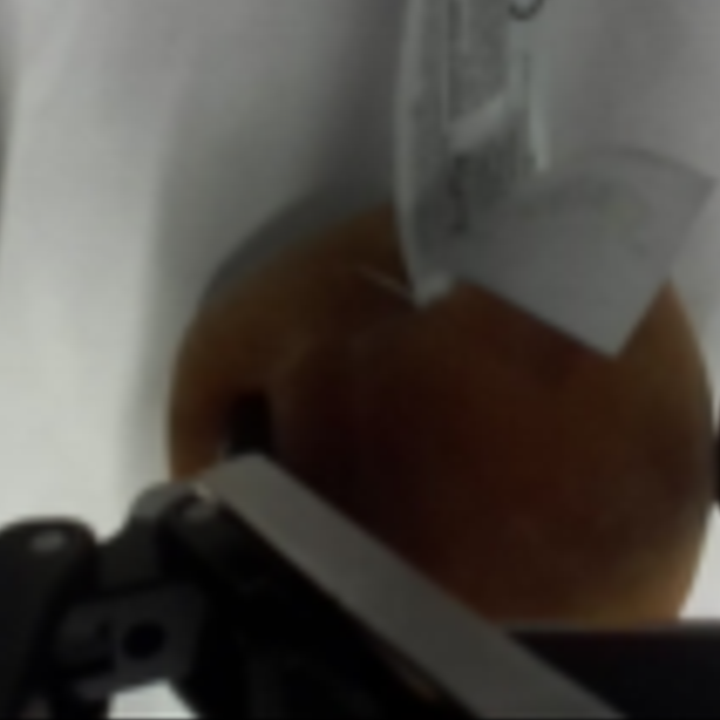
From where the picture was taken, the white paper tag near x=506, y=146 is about 14.9 cm away.
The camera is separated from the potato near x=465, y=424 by 13.6 cm.
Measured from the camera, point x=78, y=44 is 15.8 cm away.
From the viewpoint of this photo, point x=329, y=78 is 16.5 cm away.
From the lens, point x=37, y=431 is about 18.0 cm away.
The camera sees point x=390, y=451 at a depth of 13.6 cm.
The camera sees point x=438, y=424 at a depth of 13.5 cm.
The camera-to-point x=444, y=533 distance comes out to 13.7 cm.
